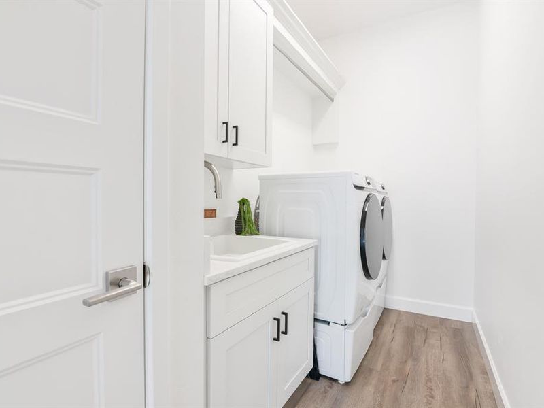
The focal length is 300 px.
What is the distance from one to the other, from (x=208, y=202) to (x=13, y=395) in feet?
4.39

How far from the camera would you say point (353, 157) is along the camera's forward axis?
10.2ft

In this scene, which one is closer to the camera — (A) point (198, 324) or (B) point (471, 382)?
(A) point (198, 324)

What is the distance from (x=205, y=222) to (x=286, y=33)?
4.60 feet

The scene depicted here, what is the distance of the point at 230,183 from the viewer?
2060 mm

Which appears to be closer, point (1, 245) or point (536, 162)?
point (1, 245)

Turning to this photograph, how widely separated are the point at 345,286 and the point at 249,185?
3.39ft

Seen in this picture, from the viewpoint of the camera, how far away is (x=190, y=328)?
0.90 metres

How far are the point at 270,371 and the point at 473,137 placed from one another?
2561 millimetres

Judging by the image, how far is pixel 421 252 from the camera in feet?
9.18

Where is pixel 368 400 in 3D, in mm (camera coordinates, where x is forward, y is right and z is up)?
(1586, 521, -1057)

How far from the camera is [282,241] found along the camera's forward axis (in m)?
1.66

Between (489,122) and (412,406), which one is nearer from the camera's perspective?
(412,406)

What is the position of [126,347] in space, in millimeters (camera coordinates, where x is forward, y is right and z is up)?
(739, -360, -355)

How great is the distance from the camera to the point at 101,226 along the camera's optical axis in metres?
0.68

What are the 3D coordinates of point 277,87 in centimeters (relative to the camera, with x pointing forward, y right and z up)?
(260, 5, 102)

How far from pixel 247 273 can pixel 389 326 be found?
1943 mm

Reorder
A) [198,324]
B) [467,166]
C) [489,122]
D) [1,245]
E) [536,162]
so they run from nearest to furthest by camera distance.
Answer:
1. [1,245]
2. [198,324]
3. [536,162]
4. [489,122]
5. [467,166]

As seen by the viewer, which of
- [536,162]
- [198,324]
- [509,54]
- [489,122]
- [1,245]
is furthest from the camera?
[489,122]

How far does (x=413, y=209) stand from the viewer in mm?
2825

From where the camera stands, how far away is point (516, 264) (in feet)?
4.34

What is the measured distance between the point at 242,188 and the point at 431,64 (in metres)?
2.15

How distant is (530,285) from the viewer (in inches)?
44.9
